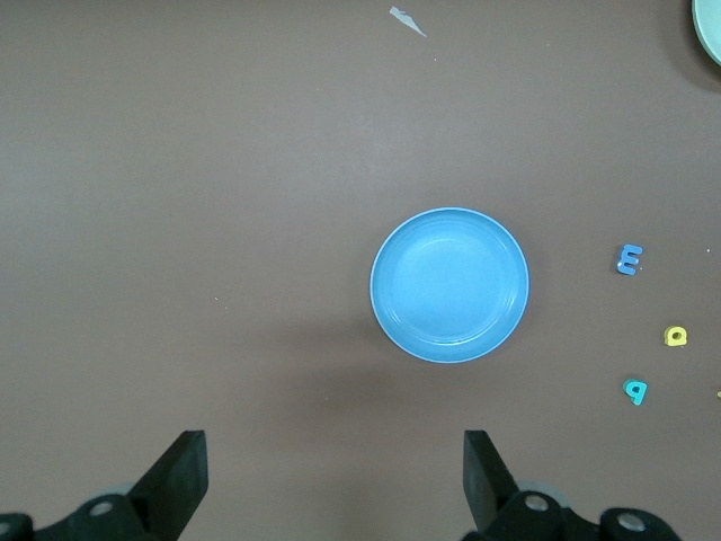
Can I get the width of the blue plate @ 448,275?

196 mm.

